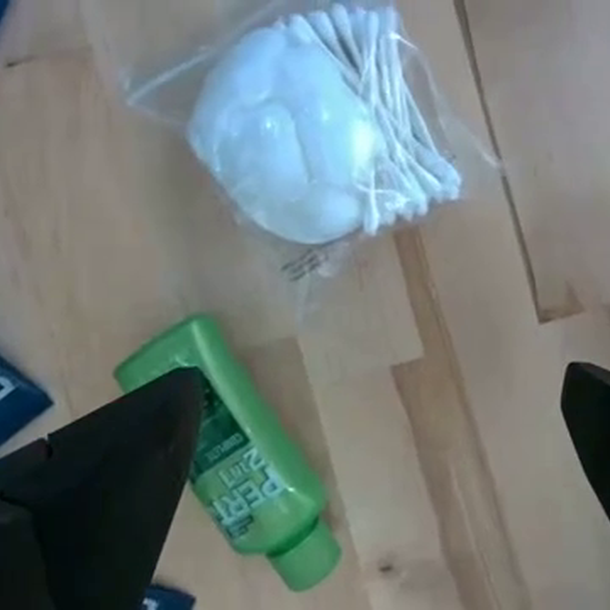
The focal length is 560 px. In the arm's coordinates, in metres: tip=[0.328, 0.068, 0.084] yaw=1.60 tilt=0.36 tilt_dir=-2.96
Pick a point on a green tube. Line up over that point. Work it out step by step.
Green tube: pixel (256, 485)
Going straight down, the gripper lands at: (387, 352)
Error right in the image ≈ -0.042 m
Error up in the image ≈ -0.041 m
Image right, in the arm's axes = (cos(yaw), sin(yaw)) = (cos(1.60), sin(1.60)) = (-0.029, 1.000)
Image up, in the arm's axes = (-sin(yaw), cos(yaw)) = (-1.000, -0.029)
Move = error right · image right + error up · image up = -0.042 · (-0.029, 1.000) + (-0.041) · (-1.000, -0.029) = (0.042, -0.041) m
Goal = tip + move = (0.328, 0.068) + (0.042, -0.041) = (0.370, 0.027) m
Length of the move = √(0.042² + (-0.041)²) = 0.059 m
Lined up already (within 0.02 m)? 0.059 ≥ 0.02, so no
